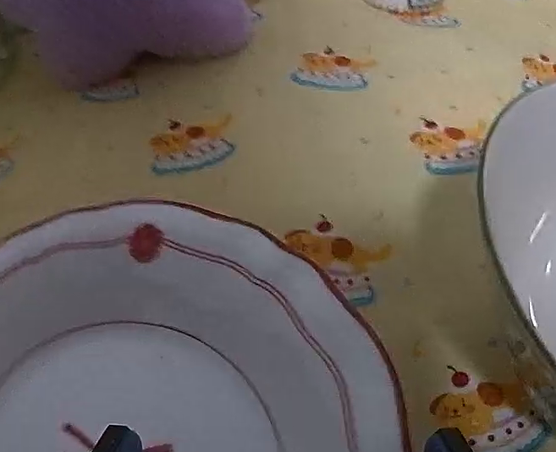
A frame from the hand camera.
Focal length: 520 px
The spot at pixel x=41, y=111 sits 266 millimeters from the camera.
The distance of the spot at pixel x=392, y=394 from the spot at pixel x=547, y=3 is about 296 millimeters.
The z-distance from the camera to the spot at pixel x=392, y=394 is 121 millimeters.
The distance of the spot at pixel x=229, y=314 from the spot at pixel x=41, y=111 is about 186 millimeters.
